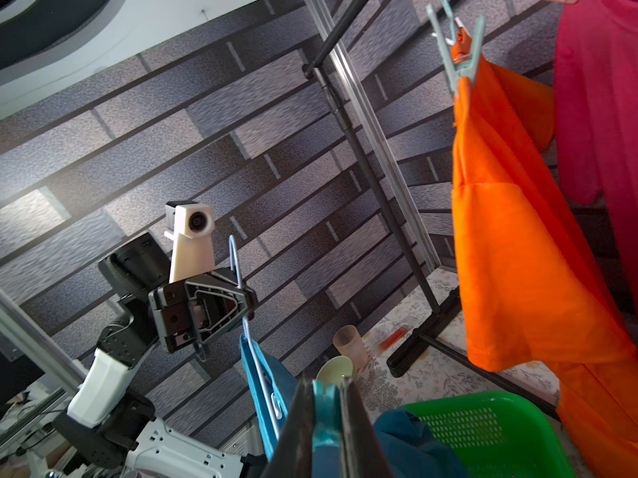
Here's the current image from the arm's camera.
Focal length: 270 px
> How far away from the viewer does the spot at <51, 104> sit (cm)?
Approximately 59.9 centimetres.
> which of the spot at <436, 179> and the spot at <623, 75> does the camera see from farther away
The spot at <436, 179>.
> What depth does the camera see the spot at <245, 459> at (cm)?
Approximately 53.0 centimetres.
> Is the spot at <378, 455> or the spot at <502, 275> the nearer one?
The spot at <378, 455>.
